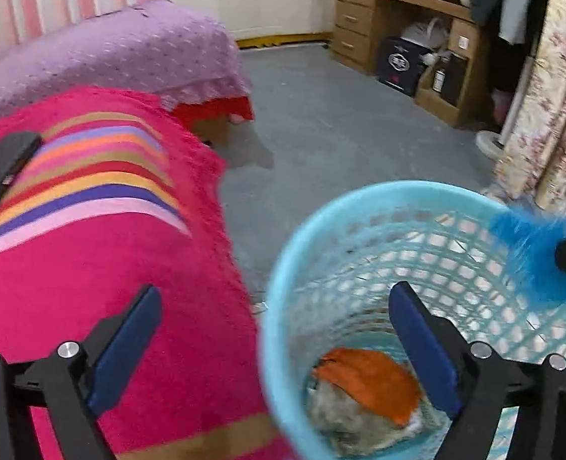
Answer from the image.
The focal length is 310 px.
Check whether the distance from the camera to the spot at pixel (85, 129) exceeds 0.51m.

no

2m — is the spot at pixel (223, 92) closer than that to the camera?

yes

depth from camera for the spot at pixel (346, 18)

The spot at pixel (346, 18) sits about 1.697m away.

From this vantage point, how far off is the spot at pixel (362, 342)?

Somewhere near 0.349m.

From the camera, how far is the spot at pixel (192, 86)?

Looks like 0.889m.

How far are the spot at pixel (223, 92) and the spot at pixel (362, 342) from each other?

The distance is about 0.883m.

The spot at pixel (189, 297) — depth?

It's roughly 0.187m from the lens.

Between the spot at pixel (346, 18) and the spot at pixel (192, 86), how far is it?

Around 1.443m.

